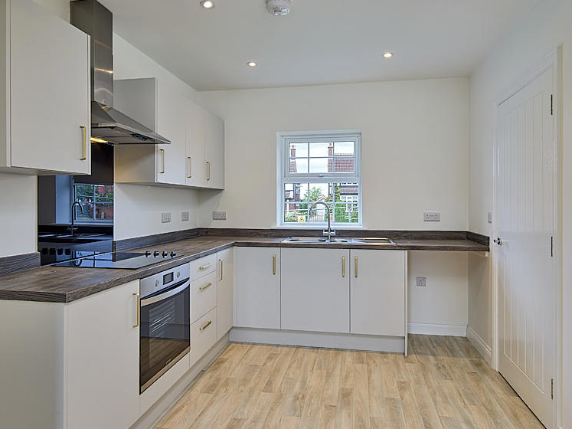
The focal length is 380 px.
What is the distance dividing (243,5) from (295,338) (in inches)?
105

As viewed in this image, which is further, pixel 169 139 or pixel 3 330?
pixel 169 139

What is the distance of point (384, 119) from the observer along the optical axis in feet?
12.5

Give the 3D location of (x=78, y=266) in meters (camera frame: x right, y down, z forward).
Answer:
(-1.14, 0.29, 2.11)

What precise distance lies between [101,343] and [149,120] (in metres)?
1.59

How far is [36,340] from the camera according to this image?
60.0 inches

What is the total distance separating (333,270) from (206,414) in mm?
1531

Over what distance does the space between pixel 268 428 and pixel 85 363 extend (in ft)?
3.49

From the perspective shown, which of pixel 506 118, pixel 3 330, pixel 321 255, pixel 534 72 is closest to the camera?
pixel 3 330

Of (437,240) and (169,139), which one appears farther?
(437,240)

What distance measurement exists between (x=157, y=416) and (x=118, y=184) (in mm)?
1566

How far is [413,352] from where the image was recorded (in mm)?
3293

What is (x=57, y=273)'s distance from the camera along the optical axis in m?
1.90

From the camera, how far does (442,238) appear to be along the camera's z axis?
3.69 m

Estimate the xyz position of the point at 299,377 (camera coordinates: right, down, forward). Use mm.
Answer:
(95, 1180, 2779)

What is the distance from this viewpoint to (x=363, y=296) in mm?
3267

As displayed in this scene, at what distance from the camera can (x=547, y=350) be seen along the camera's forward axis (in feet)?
6.83

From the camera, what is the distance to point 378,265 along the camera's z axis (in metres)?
3.23

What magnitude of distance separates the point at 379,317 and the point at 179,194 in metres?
2.16

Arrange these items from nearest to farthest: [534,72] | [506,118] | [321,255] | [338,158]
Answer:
[534,72] < [506,118] < [321,255] < [338,158]

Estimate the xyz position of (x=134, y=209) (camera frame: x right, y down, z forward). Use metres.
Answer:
(-1.17, -0.04, 2.98)

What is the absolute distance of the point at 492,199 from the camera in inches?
116
